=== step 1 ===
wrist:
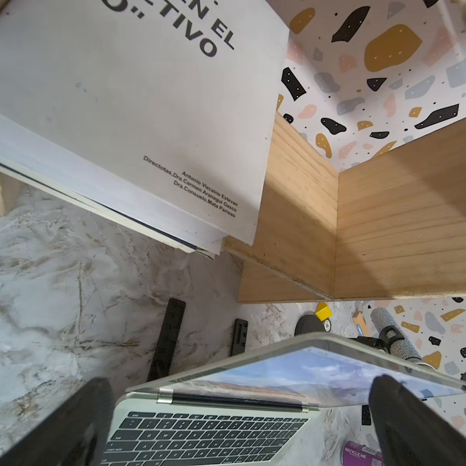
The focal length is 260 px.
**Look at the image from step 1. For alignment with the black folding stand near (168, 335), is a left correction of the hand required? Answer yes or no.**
yes

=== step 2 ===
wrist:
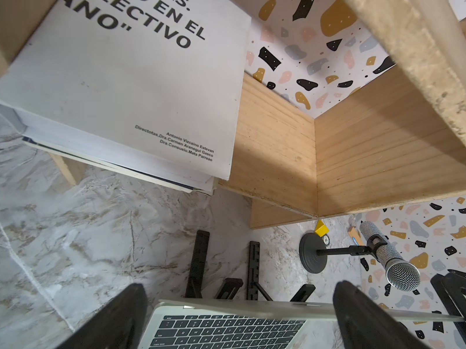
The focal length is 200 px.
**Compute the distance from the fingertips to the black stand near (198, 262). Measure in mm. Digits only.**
350

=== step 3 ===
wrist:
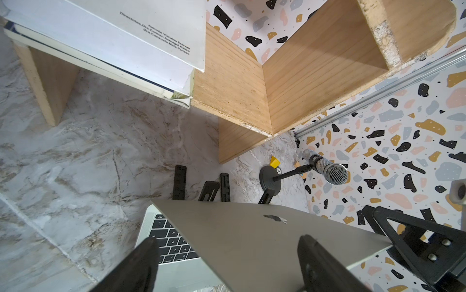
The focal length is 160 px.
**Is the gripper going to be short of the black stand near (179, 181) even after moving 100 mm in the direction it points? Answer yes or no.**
yes

